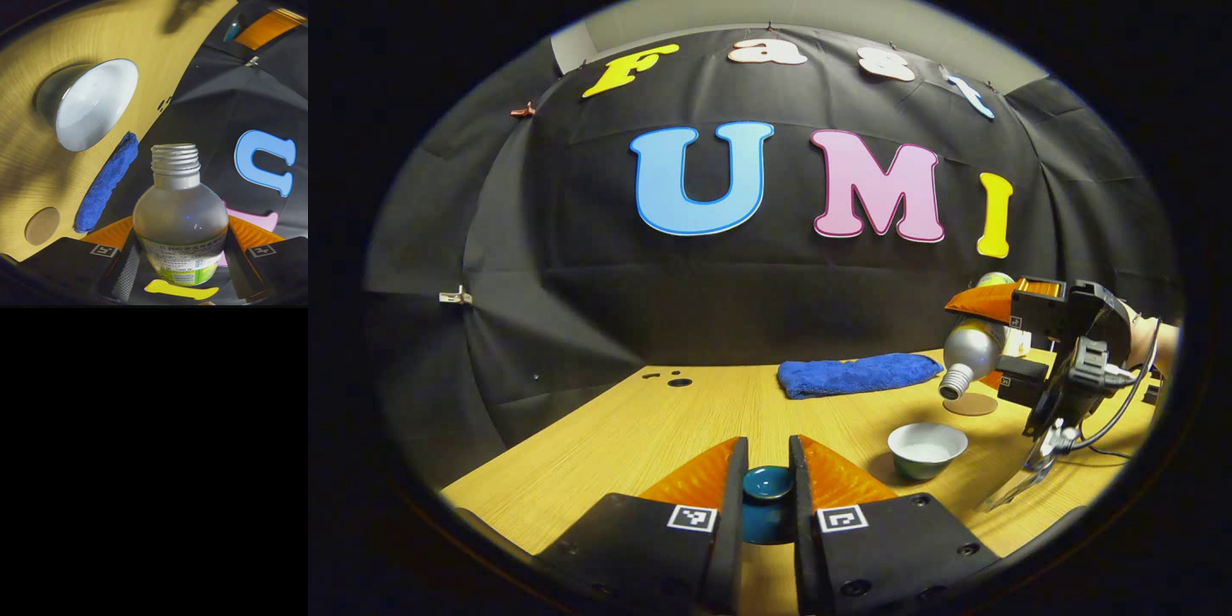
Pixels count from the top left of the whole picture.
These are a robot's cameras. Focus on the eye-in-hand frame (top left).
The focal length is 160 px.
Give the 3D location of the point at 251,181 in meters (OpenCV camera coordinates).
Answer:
(0.347, 0.112, 0.481)

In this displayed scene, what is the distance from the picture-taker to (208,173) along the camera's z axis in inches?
20.33

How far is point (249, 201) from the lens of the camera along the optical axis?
18.24 inches

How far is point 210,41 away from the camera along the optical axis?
45.8 centimetres

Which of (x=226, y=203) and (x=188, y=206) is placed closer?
(x=188, y=206)

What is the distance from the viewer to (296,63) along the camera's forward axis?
0.315 metres

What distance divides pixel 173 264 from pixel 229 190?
1.550 feet

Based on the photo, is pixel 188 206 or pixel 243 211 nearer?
pixel 188 206

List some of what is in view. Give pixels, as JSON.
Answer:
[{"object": "water bottle", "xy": [180, 212]}]

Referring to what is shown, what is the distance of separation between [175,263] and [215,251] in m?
0.030

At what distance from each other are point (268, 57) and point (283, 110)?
26.0cm

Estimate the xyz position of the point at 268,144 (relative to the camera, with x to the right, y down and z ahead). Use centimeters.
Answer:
(42.9, -4.5, 48.5)

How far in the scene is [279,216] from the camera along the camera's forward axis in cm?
43.5

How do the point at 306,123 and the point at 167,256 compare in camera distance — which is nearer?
the point at 167,256

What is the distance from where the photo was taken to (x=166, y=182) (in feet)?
0.317

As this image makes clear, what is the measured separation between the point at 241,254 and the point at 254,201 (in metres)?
0.519

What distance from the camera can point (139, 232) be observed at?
0.319 ft

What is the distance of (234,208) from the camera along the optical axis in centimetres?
46.2
